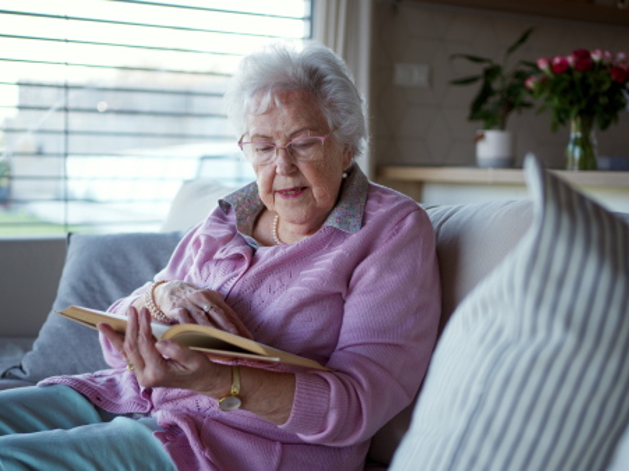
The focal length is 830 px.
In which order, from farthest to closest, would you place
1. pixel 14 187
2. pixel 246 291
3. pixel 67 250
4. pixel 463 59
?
1. pixel 463 59
2. pixel 14 187
3. pixel 67 250
4. pixel 246 291

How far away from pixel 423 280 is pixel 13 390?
2.71ft

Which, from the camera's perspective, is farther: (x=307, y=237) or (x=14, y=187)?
(x=14, y=187)

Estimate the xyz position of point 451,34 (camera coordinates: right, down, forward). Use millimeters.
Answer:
(626, -923, 3813)

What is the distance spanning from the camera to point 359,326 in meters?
1.38

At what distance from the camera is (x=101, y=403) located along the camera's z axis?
1.64 meters

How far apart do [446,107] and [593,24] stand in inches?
37.0

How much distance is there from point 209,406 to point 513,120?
2.88 metres

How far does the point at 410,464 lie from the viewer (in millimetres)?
861

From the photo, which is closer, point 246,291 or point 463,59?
point 246,291

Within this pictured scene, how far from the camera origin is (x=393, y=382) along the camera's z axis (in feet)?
4.44

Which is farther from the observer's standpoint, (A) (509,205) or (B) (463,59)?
(B) (463,59)

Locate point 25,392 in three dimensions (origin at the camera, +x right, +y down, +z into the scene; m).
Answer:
(-0.56, 0.30, 1.62)

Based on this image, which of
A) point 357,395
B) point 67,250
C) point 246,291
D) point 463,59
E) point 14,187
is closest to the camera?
point 357,395

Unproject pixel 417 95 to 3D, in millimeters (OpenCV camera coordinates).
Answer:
(467, -634, 3768)

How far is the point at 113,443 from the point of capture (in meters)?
1.37

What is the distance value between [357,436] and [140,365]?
372 mm

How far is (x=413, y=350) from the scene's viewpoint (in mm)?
1388

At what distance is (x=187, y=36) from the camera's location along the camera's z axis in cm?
352

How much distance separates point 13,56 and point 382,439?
92.1 inches

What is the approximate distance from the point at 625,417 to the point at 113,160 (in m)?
2.98

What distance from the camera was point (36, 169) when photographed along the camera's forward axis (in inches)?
130

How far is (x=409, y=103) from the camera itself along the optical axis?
148 inches
